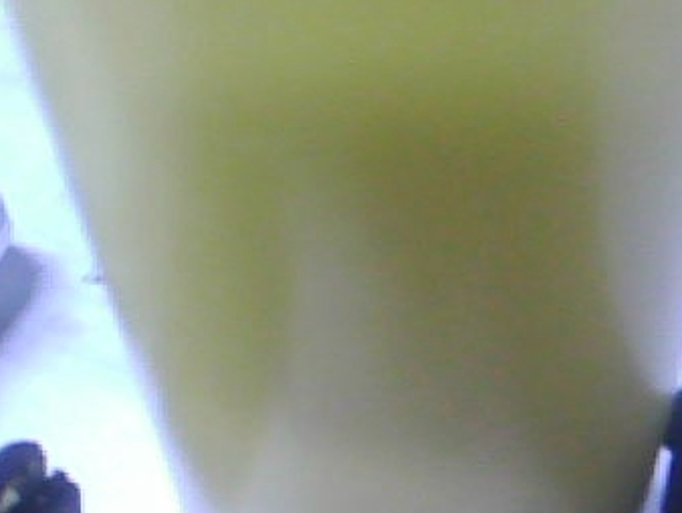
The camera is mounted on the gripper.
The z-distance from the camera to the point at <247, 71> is 2.5 inches.
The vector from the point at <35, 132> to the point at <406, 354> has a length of 8.6 inches.
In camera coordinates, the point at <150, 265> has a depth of 3.4 inches.
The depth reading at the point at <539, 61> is 2.6 inches.
